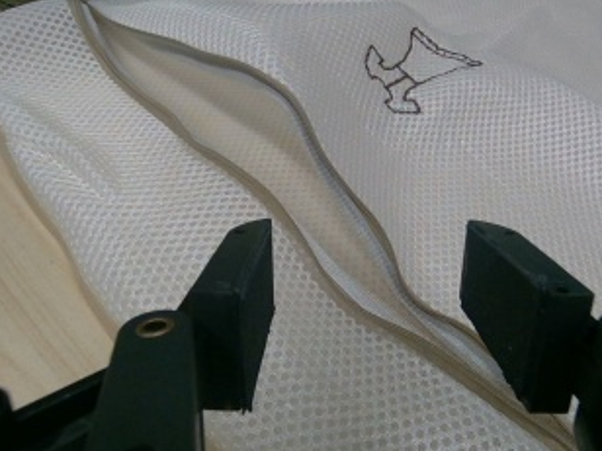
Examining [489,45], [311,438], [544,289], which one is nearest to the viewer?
[544,289]

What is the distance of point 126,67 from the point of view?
9.65 inches

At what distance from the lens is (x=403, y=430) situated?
13.9 centimetres

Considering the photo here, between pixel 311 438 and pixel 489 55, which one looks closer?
pixel 311 438

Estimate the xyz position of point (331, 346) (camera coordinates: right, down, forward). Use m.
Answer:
(0.011, 0.044, 0.155)

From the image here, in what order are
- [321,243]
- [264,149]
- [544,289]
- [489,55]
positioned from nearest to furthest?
[544,289]
[321,243]
[264,149]
[489,55]

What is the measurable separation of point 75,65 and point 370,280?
200 millimetres

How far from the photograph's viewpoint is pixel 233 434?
0.451 ft

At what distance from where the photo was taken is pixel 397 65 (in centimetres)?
23.9

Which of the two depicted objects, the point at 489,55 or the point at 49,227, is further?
the point at 489,55

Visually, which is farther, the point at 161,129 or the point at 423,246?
the point at 161,129

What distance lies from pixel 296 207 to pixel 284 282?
0.04 m

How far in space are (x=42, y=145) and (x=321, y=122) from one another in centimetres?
12.6

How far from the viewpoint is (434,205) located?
7.80 inches

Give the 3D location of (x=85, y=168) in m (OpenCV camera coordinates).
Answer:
(-0.095, -0.025, 0.195)

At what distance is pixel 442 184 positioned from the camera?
206mm

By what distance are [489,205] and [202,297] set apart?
168 millimetres

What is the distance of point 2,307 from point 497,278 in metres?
0.17

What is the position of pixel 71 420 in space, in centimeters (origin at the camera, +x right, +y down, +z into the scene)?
(-3.5, 3.0, 6.7)

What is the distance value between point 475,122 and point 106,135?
19.1cm

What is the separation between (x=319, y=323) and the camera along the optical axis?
6.27 inches

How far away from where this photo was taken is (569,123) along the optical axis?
0.22 metres

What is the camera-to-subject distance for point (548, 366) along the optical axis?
0.231ft
